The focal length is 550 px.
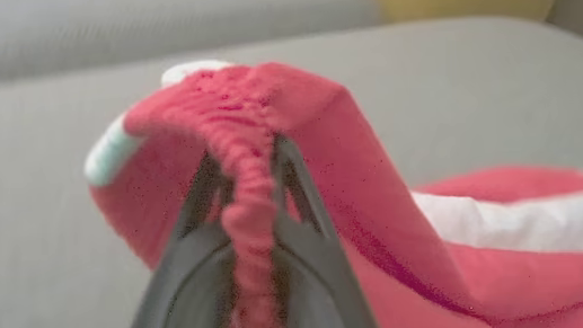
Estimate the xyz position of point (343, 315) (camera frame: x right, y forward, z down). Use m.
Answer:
(0.006, 0.070, 0.018)

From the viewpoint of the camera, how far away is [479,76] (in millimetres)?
445

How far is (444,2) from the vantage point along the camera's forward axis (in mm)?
735

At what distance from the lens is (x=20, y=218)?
0.235 m

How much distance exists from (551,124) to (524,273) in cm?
21.3

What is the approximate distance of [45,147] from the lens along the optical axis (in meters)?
0.278

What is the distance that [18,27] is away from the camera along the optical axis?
1.490 feet

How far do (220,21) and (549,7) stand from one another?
594 millimetres

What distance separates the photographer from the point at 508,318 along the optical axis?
0.724ft

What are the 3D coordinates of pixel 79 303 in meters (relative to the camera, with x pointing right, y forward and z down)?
(-0.079, 0.207, 0.052)

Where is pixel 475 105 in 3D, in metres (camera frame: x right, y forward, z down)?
(0.130, 0.396, -0.042)

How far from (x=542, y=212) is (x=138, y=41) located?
1.276 feet

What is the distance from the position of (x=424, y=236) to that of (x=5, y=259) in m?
0.164

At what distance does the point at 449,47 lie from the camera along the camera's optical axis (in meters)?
0.489

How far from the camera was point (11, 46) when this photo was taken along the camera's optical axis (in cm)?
44.6

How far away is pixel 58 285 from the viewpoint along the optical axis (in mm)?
212
